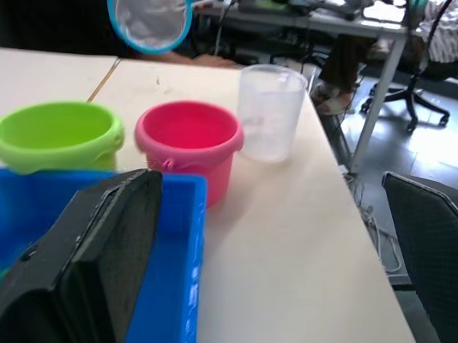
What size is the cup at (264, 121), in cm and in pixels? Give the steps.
Actual size ≈ 13.8 cm
Edges: (256, 160), (277, 66)
Apparent size = √((277 − 256)² + (160 − 66)²) = 96 px
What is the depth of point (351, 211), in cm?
40.4
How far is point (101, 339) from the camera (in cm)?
6.6
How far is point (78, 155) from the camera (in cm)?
28.8
